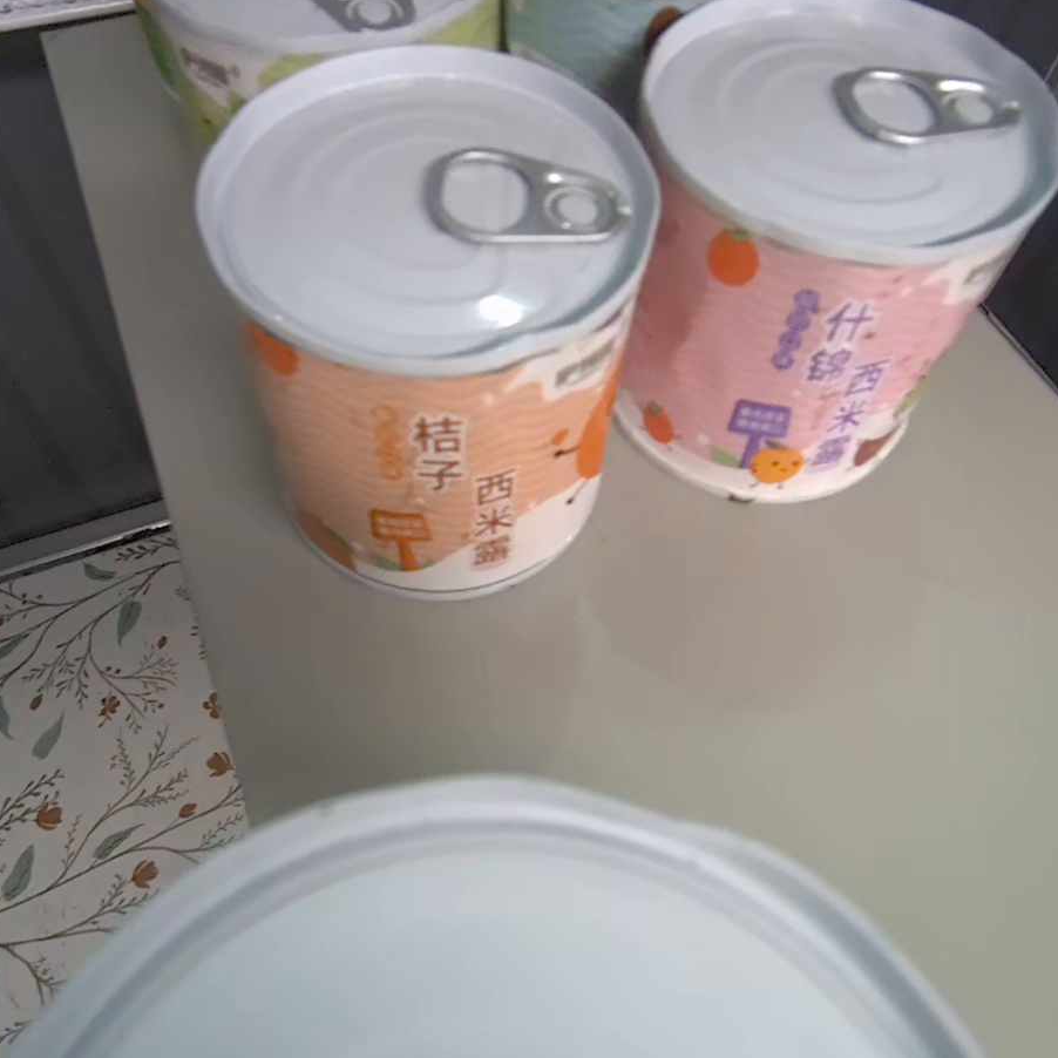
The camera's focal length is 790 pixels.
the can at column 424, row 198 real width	67 mm
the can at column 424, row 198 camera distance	132 mm
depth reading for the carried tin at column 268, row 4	157 mm
